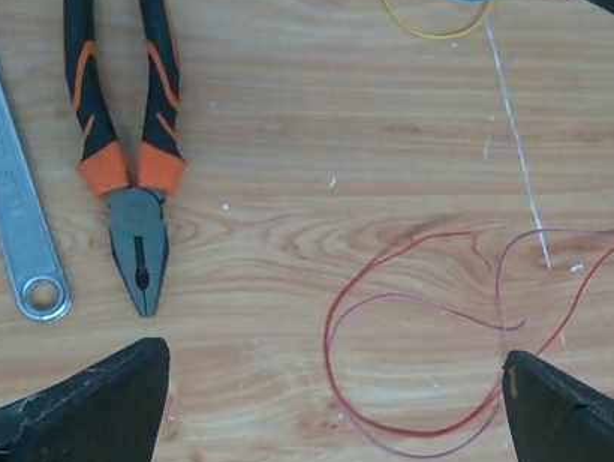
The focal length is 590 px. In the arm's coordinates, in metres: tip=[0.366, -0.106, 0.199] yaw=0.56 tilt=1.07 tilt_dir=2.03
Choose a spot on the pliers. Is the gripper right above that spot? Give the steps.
Pliers: at (138, 225)
Spot straight below the gripper: (279, 376)
Gap right in the picture: about -0.079 m
Gap up in the picture: about 0.075 m
Picture right, in the arm's axes = (cos(yaw), sin(yaw)) = (cos(0.56), sin(0.56)) = (0.847, 0.531)
Picture up, in the arm's axes = (-sin(yaw), cos(yaw)) = (-0.531, 0.847)
Move = gap right * picture right + gap up * picture up = -0.079 * (0.847, 0.531) + 0.075 * (-0.531, 0.847) = (-0.107, 0.022) m
Goal = tip + move = (0.366, -0.106) + (-0.107, 0.022) = (0.259, -0.084) m
Length of the move = sqrt((-0.107)^2 + 0.022^2) = 0.109 m
Lined up (within 0.02 m)? 0.109 >= 0.02, so no
